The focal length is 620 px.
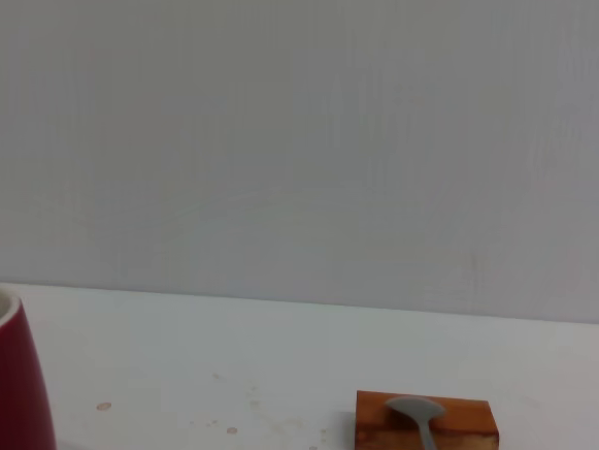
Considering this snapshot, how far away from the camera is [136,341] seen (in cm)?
38.3

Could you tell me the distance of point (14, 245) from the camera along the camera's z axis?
0.47 meters

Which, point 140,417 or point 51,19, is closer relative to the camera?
point 140,417

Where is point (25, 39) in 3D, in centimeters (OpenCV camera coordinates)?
(-18.1, -12.2, 41.8)

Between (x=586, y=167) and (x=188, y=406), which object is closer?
(x=188, y=406)

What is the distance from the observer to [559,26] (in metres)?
0.38

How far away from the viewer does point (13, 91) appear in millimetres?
430

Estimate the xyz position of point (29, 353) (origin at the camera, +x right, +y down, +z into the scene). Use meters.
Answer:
(-0.085, 0.040, 0.197)

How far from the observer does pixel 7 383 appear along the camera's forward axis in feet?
0.60

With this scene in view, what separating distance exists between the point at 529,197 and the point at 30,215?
34.9 centimetres

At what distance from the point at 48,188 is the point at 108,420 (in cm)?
21.2

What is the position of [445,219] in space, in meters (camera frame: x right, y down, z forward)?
(0.098, -0.004, 0.420)

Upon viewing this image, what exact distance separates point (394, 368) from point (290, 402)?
70 millimetres

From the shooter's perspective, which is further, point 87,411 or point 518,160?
point 518,160

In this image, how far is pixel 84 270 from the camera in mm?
466

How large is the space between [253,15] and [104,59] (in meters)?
0.10

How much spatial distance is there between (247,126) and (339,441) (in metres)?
0.22

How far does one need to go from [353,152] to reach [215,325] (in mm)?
145

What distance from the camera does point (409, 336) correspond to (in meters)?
0.40

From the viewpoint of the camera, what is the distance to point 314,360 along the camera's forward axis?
1.192ft

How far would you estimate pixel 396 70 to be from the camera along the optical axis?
1.292ft
